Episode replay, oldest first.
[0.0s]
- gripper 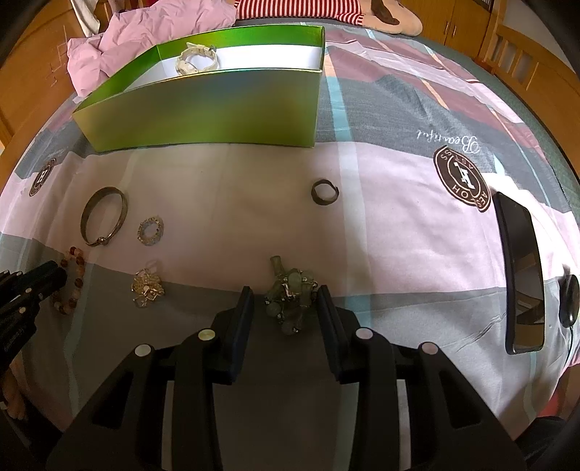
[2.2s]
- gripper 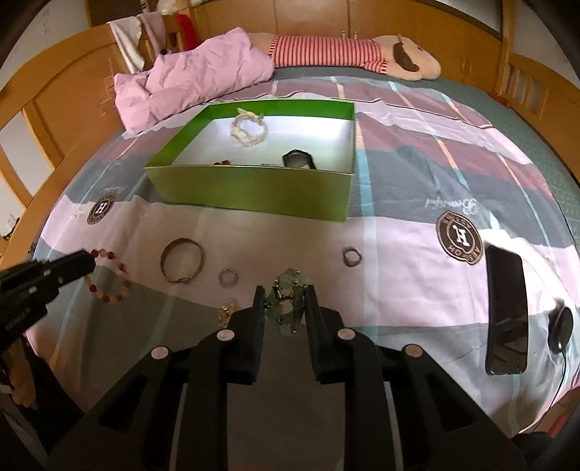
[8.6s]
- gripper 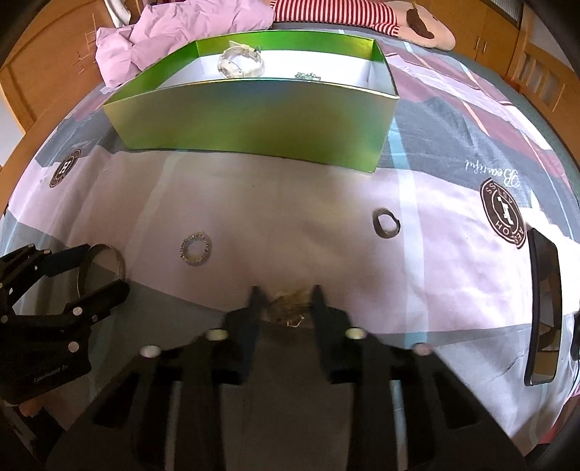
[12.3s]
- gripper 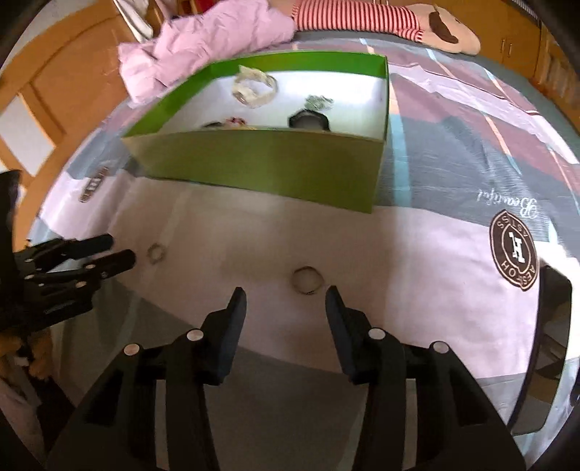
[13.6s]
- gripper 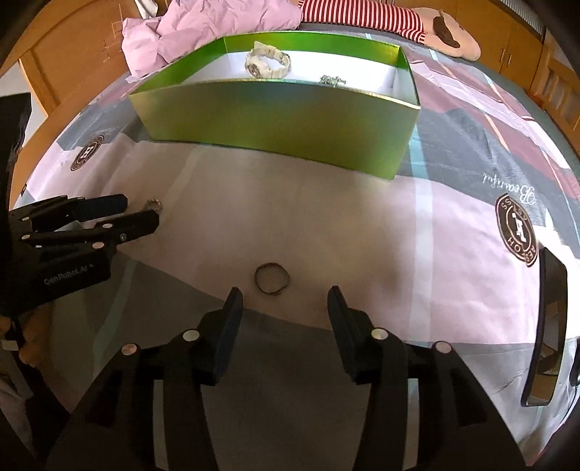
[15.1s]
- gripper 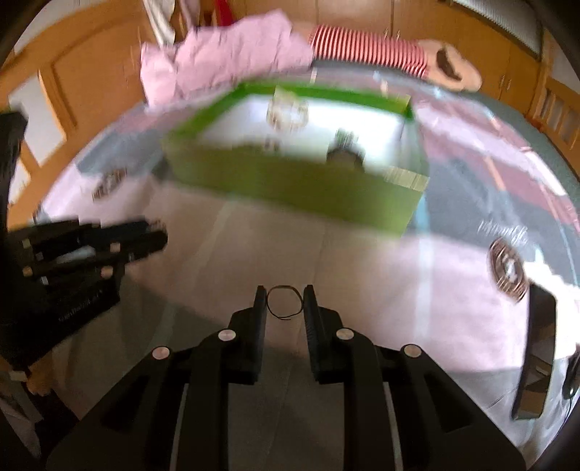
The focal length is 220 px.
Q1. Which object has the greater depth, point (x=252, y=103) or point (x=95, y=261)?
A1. point (x=252, y=103)

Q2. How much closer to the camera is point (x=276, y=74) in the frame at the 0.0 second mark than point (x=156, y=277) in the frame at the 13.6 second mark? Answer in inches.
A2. 0.9

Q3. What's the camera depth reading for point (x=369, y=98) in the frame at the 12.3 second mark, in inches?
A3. 9.8

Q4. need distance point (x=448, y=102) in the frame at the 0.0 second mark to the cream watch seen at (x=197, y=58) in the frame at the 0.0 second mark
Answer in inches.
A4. 16.4

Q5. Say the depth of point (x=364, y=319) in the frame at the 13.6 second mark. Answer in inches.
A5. 3.3

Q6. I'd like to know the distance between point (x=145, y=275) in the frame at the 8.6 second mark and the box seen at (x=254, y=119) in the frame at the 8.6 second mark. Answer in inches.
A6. 5.5

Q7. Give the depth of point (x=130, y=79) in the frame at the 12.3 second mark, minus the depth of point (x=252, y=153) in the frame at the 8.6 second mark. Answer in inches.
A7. 8.6

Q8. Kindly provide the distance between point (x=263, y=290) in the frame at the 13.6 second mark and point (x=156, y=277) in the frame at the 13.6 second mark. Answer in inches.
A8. 3.2

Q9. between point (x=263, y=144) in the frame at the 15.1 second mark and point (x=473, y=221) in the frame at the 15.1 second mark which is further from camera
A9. point (x=263, y=144) in the frame at the 15.1 second mark

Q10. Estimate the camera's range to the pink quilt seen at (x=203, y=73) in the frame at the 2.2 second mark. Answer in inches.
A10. 20.5

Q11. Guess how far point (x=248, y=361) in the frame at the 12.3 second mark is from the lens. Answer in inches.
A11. 5.2

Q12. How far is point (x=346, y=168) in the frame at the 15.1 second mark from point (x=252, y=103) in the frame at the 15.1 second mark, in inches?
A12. 11.0

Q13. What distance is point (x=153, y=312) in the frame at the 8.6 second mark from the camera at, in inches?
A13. 4.8

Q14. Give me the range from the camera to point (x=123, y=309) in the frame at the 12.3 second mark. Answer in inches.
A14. 6.5

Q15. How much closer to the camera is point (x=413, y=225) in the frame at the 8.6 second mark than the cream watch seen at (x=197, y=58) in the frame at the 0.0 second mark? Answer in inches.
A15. 4.1

